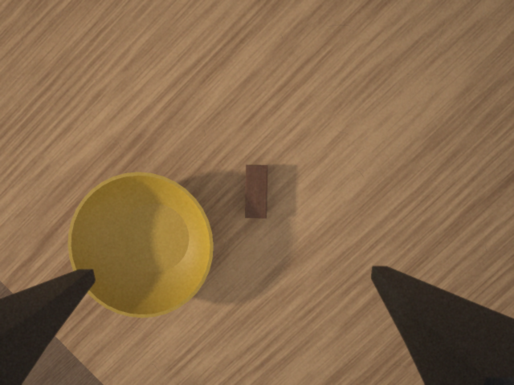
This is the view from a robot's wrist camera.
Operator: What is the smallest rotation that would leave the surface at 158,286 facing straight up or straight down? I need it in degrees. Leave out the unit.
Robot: 42
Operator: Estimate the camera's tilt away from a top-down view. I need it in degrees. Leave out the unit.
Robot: 3
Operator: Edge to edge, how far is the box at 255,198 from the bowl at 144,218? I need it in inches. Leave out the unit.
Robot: 1.4
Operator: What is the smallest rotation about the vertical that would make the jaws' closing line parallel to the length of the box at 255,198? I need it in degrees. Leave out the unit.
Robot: 88
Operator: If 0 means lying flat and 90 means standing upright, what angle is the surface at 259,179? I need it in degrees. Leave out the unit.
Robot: 0
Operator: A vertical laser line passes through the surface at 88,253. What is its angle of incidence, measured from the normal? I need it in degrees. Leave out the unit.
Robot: 59
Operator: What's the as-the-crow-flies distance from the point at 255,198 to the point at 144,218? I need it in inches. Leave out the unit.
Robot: 4.5
